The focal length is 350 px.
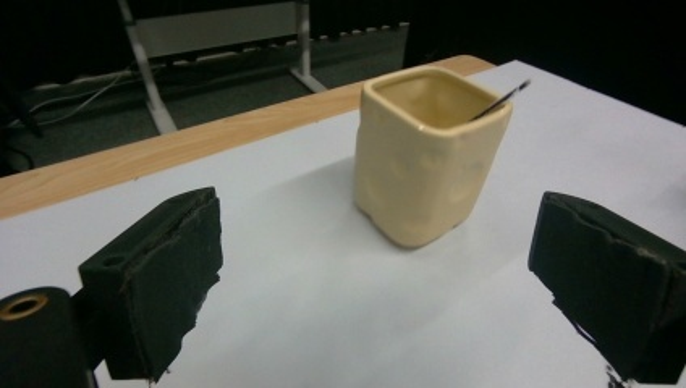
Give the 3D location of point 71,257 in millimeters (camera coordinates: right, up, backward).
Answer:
(-203, -47, -260)

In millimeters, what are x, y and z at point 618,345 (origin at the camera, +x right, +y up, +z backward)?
(54, -29, -68)

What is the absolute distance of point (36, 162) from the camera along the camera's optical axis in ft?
4.38

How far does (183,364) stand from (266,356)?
0.159 ft

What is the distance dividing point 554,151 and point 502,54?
37.68 inches

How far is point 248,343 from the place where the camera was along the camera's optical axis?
0.22m

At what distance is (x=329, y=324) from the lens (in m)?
0.23

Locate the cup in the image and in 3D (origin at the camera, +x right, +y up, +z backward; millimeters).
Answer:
(424, 154), at (50, 24, -214)

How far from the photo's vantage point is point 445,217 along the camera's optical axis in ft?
0.87

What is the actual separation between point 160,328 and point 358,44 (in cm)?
248.8

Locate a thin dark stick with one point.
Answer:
[503,97]

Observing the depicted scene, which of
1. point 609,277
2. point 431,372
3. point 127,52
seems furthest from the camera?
point 127,52

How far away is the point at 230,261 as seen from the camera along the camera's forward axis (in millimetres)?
265

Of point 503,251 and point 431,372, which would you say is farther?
point 503,251

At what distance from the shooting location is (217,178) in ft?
1.10

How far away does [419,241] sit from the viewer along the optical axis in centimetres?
27.0

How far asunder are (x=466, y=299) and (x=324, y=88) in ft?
5.38

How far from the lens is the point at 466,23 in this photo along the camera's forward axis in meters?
1.31
